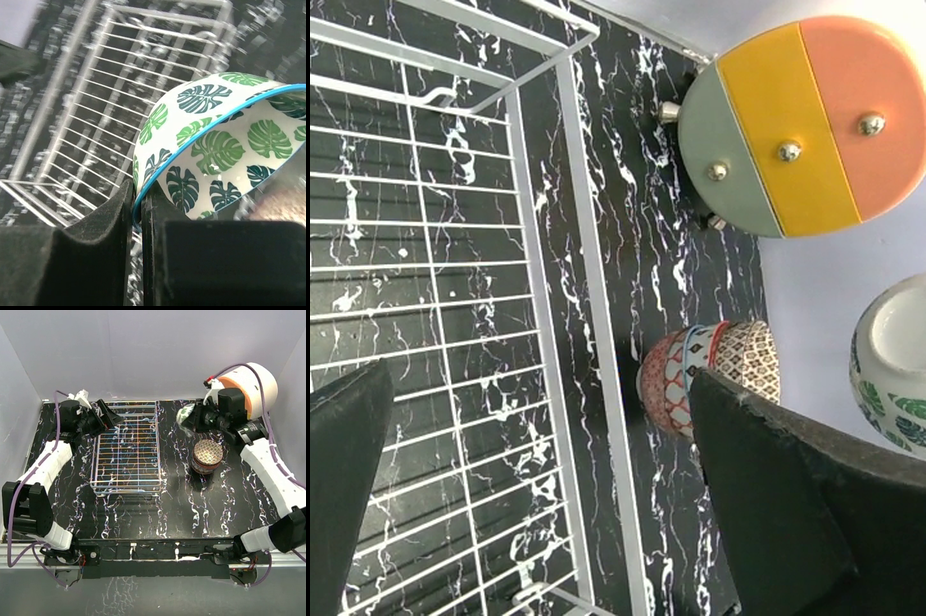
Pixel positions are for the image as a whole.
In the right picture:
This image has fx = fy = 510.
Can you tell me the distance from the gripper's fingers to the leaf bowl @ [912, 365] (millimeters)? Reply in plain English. The separation between the fingertips and the leaf bowl @ [912, 365] measures 229 mm.
